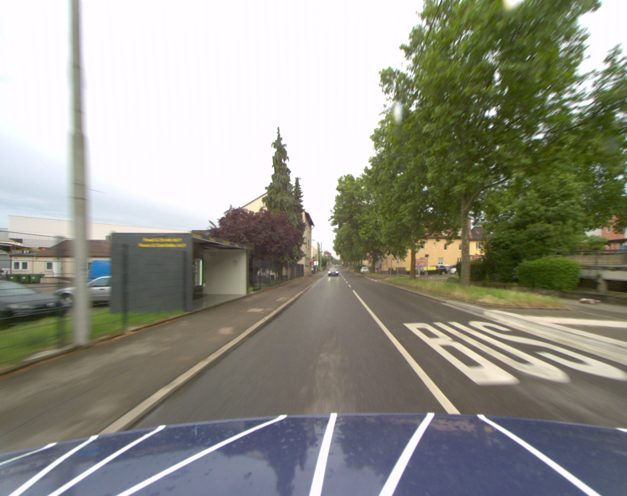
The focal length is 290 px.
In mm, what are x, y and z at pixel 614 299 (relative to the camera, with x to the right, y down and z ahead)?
(12409, 2100, 10785)

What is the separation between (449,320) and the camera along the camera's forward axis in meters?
8.12

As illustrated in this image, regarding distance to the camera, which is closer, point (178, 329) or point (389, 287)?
point (178, 329)

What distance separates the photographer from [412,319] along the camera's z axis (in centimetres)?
864

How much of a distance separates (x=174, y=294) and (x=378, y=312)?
6.76m

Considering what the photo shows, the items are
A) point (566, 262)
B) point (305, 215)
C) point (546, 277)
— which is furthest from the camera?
point (305, 215)

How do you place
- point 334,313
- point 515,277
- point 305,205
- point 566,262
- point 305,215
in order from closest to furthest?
point 334,313, point 566,262, point 515,277, point 305,205, point 305,215

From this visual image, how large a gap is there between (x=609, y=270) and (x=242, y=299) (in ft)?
59.5

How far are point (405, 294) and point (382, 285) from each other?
25.9ft

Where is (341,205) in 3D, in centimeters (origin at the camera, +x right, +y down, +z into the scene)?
(462, -668, 4634)

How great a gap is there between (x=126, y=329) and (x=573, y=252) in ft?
77.4

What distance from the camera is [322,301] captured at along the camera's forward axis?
13941 millimetres

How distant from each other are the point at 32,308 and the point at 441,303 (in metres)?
12.0

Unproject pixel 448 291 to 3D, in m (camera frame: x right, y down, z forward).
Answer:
(6.27, 2.01, 12.70)

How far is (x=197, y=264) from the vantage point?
50.2 feet

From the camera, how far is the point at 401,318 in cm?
882

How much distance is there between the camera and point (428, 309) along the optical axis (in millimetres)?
10192

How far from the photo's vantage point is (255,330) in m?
7.64

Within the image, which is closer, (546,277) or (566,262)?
(566,262)

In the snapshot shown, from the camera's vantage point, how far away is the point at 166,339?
257 inches

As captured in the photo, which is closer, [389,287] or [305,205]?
[389,287]

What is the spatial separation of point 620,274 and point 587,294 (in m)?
2.09

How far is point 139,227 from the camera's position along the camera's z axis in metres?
79.6
